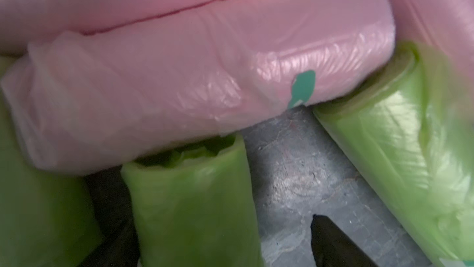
Query: How far must the fingertips go to be at the green roll @ (194, 227) in mm? Number only.
Result: 26
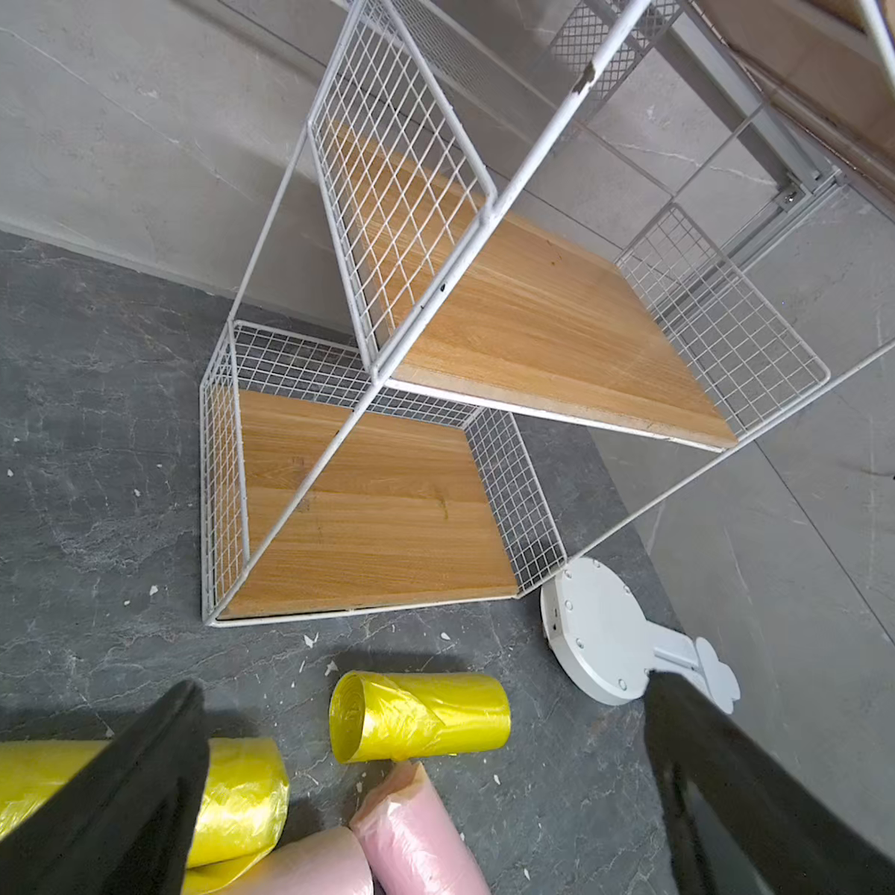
Query: How far must the fingertips go to be at the yellow roll @ (419, 716) in mm? Number only.
Result: 266
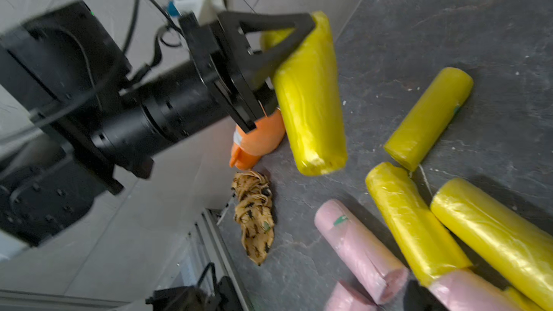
Query: How far must the fingertips go to be at the yellow roll @ (310, 99) in mm? Number only.
Result: 134
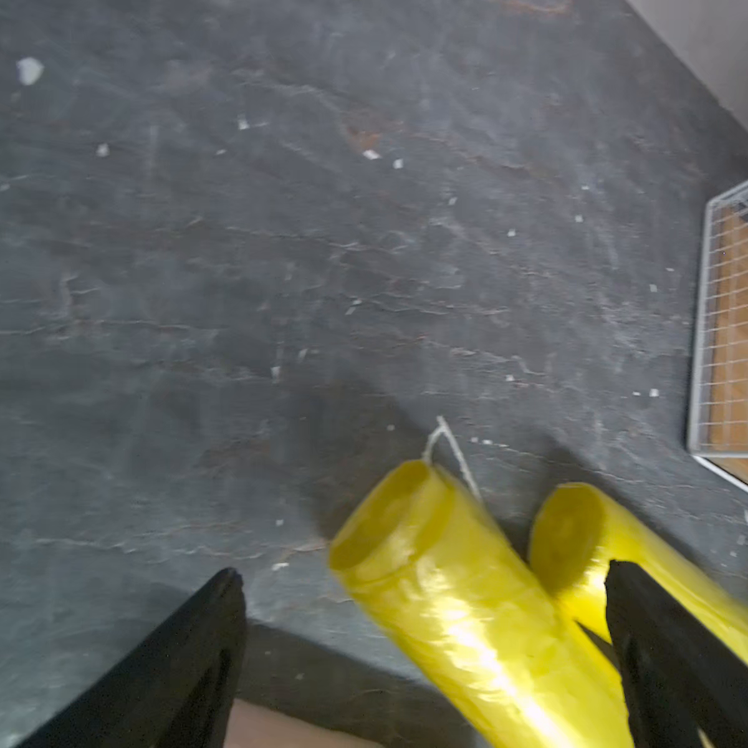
Query: How far must the fingertips go to be at the yellow roll @ (466, 614) in mm? Number only.
Result: 48
